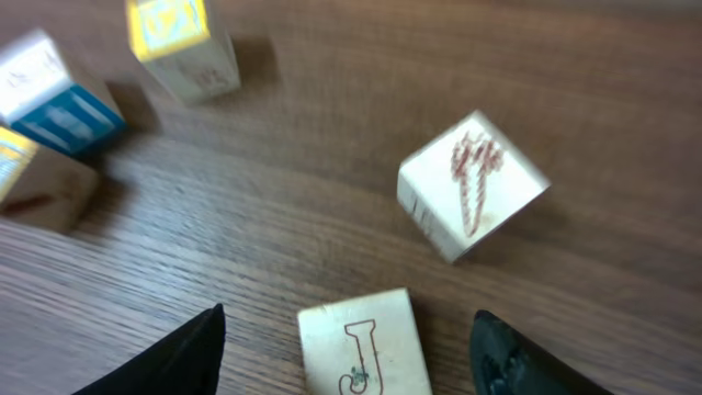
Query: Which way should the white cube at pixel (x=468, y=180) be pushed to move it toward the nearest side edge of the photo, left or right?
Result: Right.
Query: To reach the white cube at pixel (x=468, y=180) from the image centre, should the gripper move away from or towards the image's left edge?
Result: Away from.
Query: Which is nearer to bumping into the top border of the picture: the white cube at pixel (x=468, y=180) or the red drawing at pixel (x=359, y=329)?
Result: The white cube.
